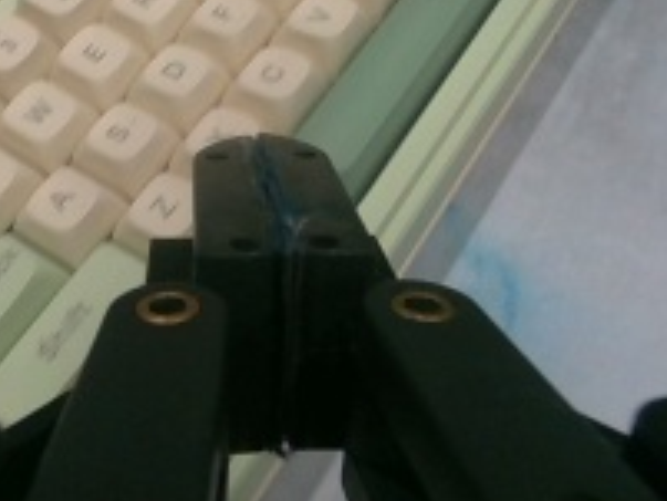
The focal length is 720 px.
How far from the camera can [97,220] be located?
135mm

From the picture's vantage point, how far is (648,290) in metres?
0.160

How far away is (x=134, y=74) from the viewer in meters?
0.154

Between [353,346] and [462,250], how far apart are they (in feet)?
0.274

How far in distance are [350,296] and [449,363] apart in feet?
0.060

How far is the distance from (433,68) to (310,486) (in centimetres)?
8.9

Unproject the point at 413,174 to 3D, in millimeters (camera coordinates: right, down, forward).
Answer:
(15, -15, 149)

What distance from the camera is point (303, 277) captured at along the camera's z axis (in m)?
0.085

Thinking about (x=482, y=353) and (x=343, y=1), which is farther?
(x=343, y=1)

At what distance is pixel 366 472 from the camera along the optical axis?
8.6 centimetres

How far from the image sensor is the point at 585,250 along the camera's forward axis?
0.164m

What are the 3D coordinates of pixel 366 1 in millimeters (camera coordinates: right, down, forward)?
(7, -56, 163)

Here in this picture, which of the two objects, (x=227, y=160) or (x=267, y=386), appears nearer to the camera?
(x=267, y=386)

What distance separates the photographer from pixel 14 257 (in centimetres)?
12.9

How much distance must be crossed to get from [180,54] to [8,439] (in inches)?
4.24

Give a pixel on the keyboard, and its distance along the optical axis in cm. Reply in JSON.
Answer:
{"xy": [177, 31], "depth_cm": 16.0}

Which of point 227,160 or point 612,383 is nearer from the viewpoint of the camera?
point 227,160

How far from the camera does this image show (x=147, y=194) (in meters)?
0.136
